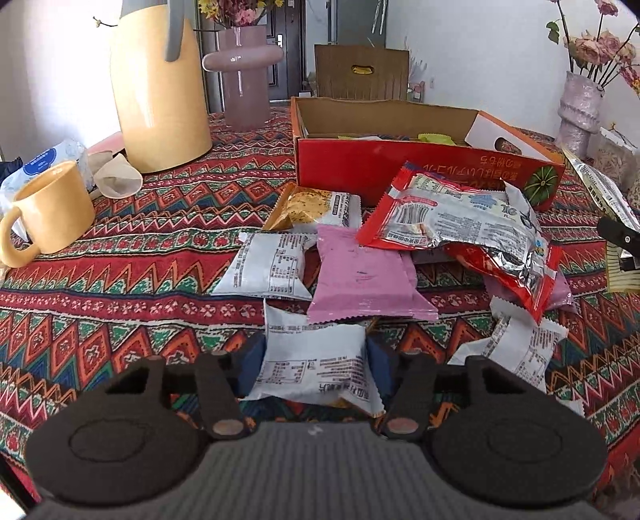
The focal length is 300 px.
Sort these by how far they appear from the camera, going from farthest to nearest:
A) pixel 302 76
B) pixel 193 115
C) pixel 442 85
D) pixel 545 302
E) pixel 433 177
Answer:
pixel 302 76
pixel 442 85
pixel 193 115
pixel 433 177
pixel 545 302

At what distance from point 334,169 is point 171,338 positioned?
0.188m

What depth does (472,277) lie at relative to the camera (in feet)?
0.694

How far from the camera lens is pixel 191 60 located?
30.9 centimetres

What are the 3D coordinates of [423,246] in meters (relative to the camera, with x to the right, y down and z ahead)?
(0.070, -0.013, 0.185)

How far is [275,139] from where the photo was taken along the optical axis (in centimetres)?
44.4

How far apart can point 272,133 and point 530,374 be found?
490 millimetres

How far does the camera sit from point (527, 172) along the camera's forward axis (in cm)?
25.9

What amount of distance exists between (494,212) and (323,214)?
0.133 metres

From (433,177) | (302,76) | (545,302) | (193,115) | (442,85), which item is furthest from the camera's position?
(302,76)

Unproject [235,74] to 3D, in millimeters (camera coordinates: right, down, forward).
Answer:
(-142, -335, 428)

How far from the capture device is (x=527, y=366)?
0.121 m

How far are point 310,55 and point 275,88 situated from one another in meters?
0.747

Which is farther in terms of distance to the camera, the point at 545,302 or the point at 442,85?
the point at 442,85

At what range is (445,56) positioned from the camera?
136.6 cm

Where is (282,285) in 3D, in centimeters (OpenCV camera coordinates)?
(-2.0, 1.1, 17.8)

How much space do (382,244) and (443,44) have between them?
75.69 inches

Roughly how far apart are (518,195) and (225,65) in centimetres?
47.6

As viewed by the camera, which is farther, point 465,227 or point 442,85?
point 442,85

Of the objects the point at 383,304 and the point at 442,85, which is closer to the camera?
the point at 383,304

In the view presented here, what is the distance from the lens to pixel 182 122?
1.135 feet

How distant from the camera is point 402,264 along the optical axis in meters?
0.191

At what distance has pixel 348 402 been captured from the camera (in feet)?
0.423
